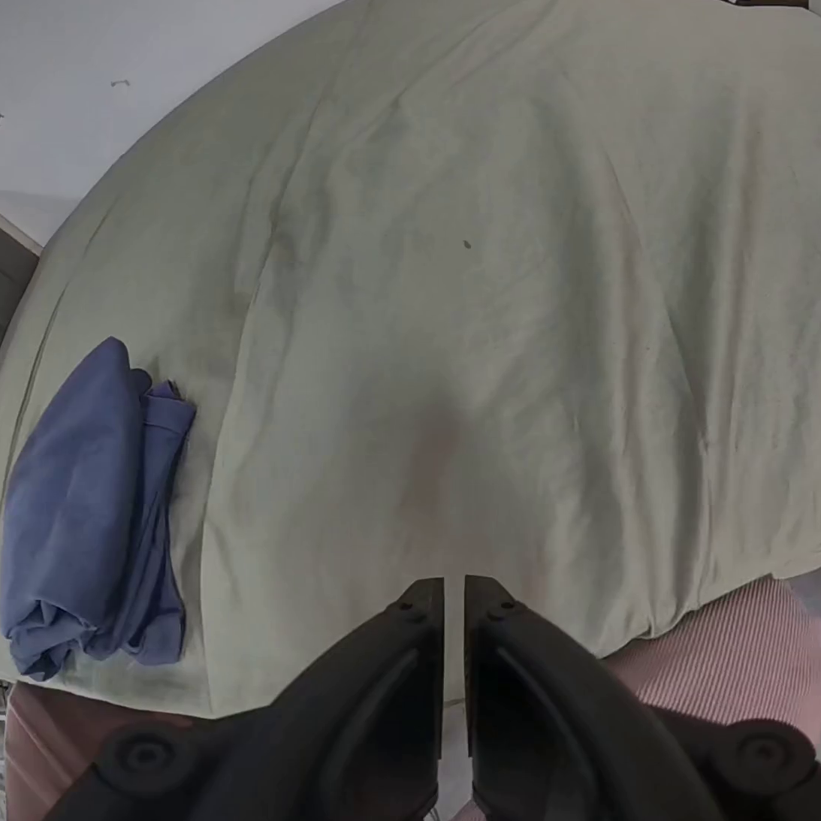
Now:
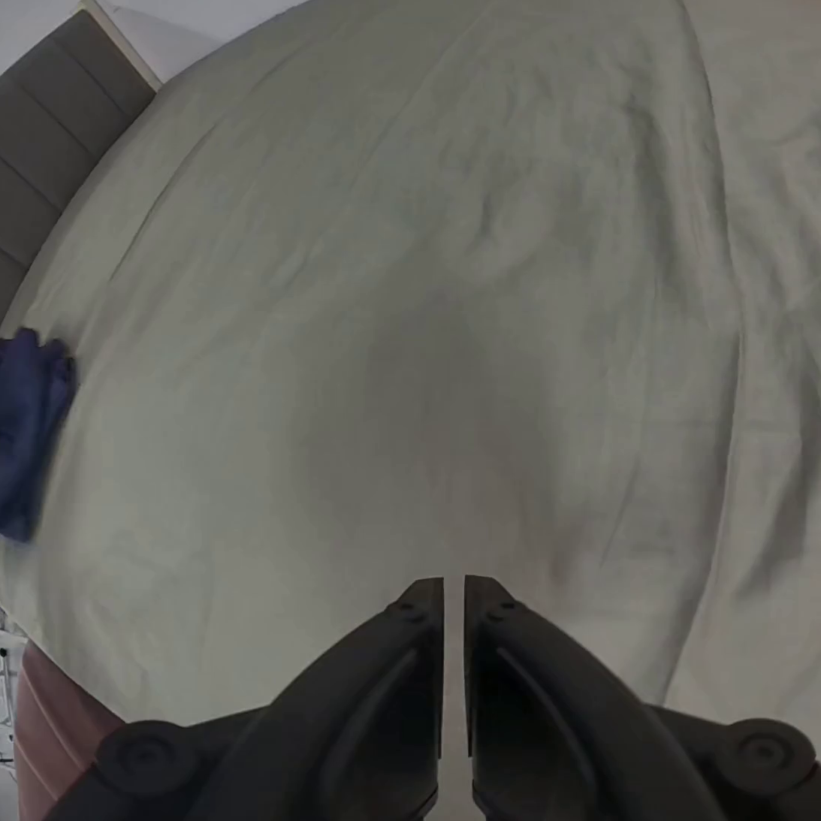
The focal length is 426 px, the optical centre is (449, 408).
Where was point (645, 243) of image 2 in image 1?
[227, 270]
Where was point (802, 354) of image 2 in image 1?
[298, 287]
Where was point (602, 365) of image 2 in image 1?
[192, 354]
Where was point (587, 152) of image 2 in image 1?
[219, 225]
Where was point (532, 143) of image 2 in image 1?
[197, 233]
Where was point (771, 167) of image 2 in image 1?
[328, 164]
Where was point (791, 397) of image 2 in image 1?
[283, 319]
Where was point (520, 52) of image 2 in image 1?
[218, 158]
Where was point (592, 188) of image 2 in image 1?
[213, 249]
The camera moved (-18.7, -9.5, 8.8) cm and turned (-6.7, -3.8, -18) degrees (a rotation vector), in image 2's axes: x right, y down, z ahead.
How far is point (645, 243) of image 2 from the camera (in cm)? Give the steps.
In image 1: (227, 270)
Lens distortion: too large to triangulate
Depth ≈ 17.3 cm
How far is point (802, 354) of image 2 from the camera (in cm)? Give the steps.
In image 1: (298, 287)
Lens distortion: too large to triangulate
Depth ≈ 13.6 cm
